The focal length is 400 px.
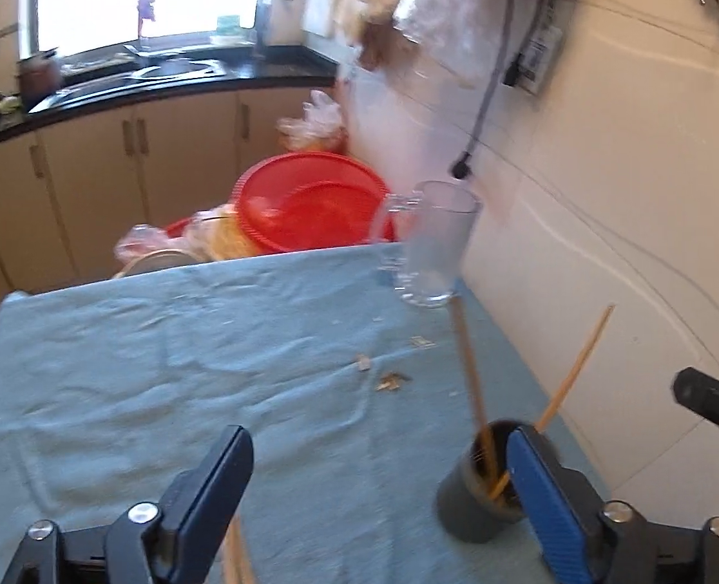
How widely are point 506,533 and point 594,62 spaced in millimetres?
572

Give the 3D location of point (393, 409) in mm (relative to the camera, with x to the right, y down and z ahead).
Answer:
(35, 122, 397)

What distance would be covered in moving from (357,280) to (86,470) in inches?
16.24

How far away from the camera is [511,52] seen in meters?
0.514

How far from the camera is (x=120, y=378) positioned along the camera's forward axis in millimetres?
369

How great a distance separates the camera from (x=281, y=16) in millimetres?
1423

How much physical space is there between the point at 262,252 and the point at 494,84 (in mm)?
515

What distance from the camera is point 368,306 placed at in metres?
0.509

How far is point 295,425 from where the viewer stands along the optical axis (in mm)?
367

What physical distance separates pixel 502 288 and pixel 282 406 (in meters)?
0.450

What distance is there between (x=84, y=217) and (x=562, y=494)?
5.305 ft

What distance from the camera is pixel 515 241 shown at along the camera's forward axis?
616 mm

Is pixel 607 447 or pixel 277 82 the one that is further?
pixel 277 82

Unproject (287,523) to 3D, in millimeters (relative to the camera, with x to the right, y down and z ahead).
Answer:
(-65, 195, 292)

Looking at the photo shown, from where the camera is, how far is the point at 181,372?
0.391 m

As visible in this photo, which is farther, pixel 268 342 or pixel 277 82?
pixel 277 82

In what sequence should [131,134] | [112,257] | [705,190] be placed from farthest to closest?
[112,257]
[131,134]
[705,190]

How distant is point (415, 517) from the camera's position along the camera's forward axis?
31.0cm

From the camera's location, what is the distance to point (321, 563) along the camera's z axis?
0.269m

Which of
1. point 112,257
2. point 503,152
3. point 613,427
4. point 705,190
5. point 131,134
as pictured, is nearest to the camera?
point 705,190

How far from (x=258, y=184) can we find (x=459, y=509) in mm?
790

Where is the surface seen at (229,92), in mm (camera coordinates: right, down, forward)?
(-442, -680, 1171)

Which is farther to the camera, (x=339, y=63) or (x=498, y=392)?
(x=339, y=63)
